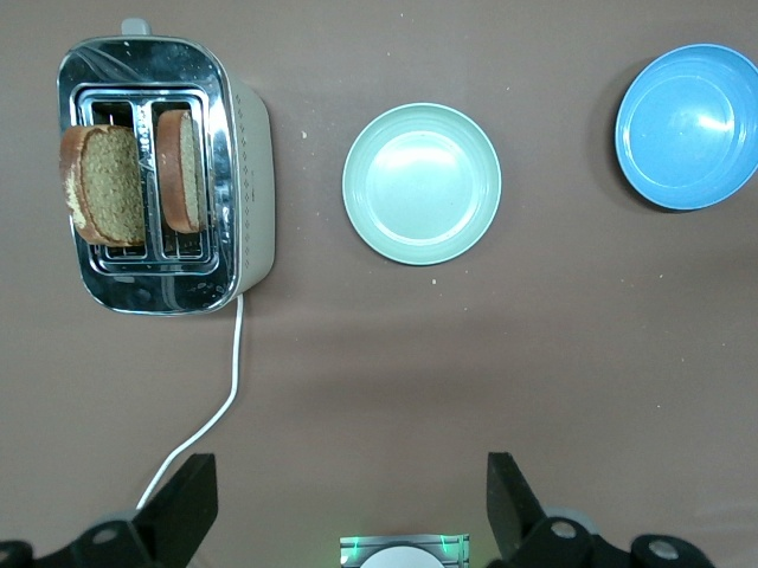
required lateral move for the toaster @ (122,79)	Left
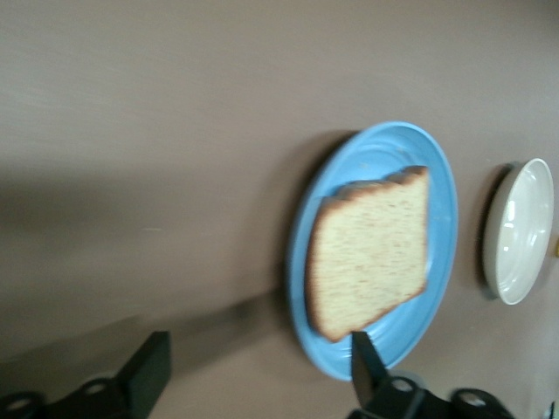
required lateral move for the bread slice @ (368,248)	Right
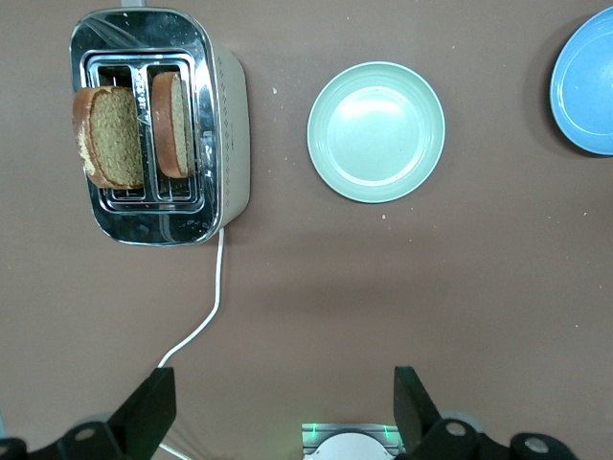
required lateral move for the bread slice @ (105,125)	Left
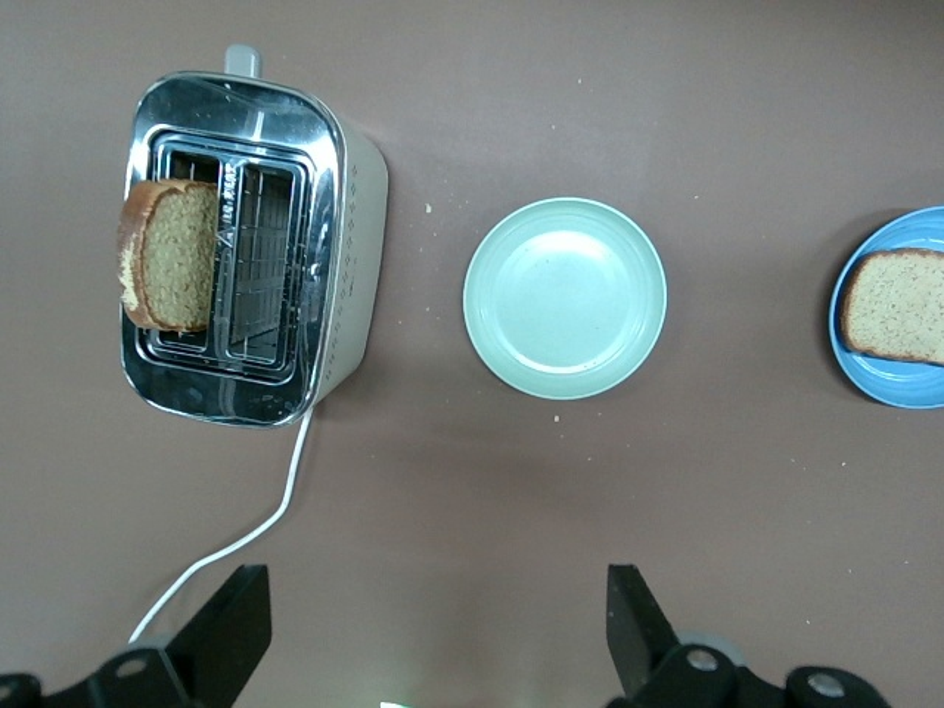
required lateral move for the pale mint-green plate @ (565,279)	Right
